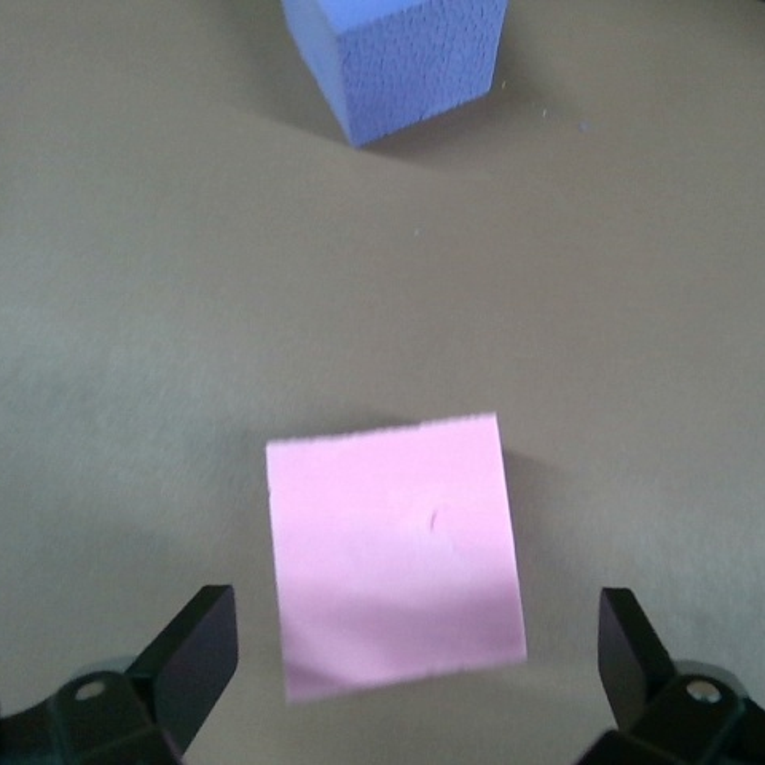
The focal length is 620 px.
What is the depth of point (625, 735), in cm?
8.6
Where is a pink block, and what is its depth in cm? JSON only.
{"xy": [396, 566], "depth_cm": 15.2}
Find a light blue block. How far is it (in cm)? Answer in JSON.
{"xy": [392, 62], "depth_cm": 20.3}
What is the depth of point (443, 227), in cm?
23.1
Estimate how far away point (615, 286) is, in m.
0.233
